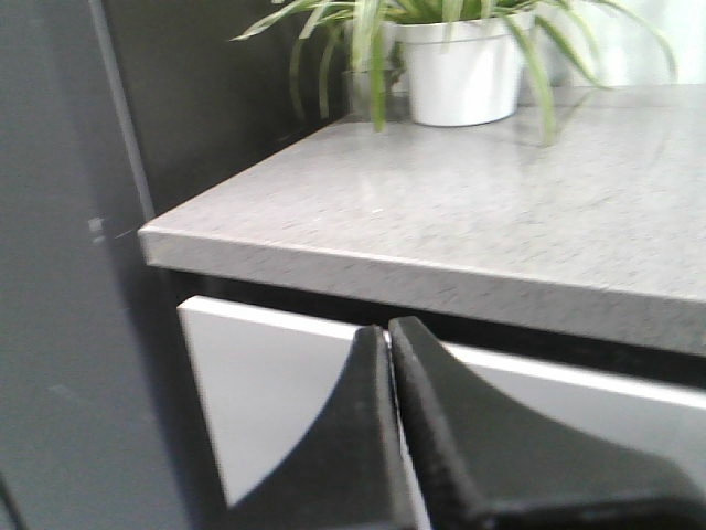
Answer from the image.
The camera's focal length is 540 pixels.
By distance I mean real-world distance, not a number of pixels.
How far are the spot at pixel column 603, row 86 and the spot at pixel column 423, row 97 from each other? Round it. Around 34 centimeters.
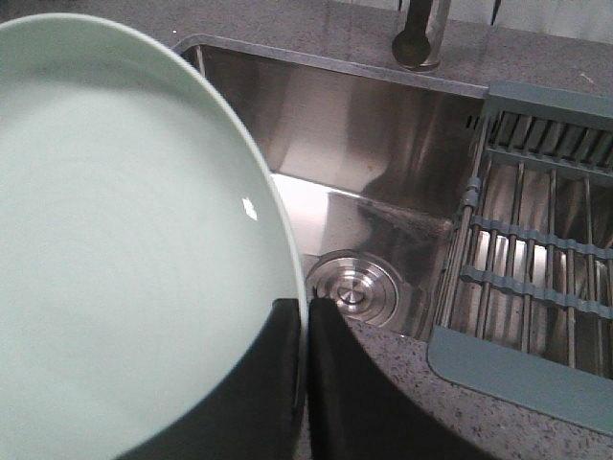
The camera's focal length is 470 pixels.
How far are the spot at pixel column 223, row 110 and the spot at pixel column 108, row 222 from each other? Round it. Around 6 centimeters.
